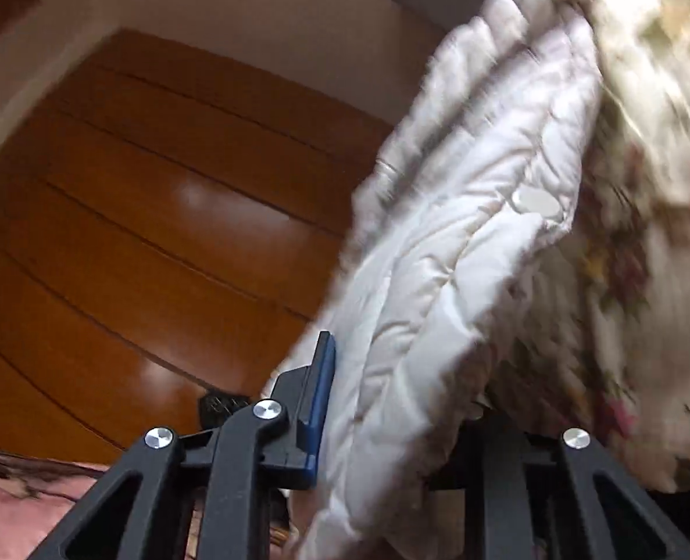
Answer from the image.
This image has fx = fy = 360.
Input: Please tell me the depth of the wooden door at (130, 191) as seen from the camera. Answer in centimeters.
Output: It's roughly 134.6 centimeters from the lens.
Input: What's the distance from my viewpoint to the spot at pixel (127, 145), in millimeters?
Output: 1405 millimeters, roughly.
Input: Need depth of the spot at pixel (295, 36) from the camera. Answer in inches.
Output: Approximately 58.0 inches.
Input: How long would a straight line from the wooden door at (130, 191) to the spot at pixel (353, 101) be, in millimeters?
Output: I get 1236 millimeters.
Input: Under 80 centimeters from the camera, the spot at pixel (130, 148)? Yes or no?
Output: No
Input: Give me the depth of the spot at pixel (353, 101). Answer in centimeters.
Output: I'd estimate 177.3 centimeters.
